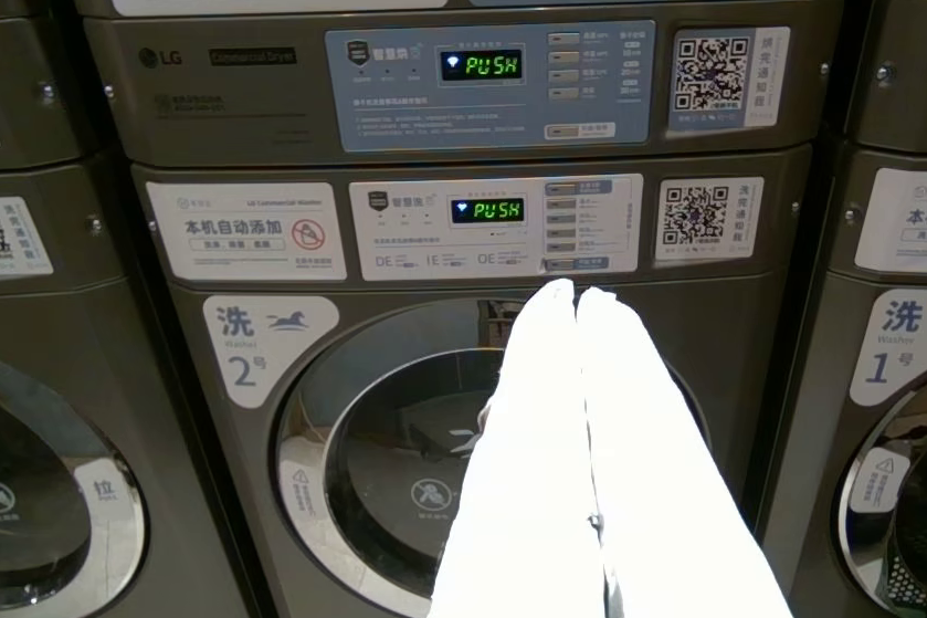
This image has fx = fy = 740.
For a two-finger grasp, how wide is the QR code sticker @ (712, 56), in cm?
6.4 centimeters
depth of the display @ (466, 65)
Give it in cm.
I'd say 63.5 centimeters.
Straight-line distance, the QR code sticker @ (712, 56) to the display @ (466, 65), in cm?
roughly 21.3 centimeters
